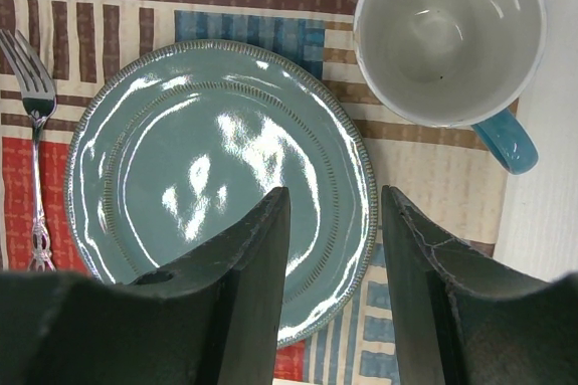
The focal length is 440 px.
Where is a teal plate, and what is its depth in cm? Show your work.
Pixel: (211, 126)
Edge pixels: (78, 127), (374, 235)
Size in pixels = sqrt((374 - 78)^2 + (235 - 127)^2) = 315 px
Actual size ≈ 21.5 cm
Distance from the camera = focal length * actual size / size in pixels = 440 * 21.5 / 315 = 30.0 cm
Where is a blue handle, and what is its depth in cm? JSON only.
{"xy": [502, 133], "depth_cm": 20.4}
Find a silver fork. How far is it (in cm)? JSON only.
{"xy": [22, 57], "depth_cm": 30.8}
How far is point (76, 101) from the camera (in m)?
0.316
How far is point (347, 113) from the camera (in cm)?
27.8
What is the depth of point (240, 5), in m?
0.293
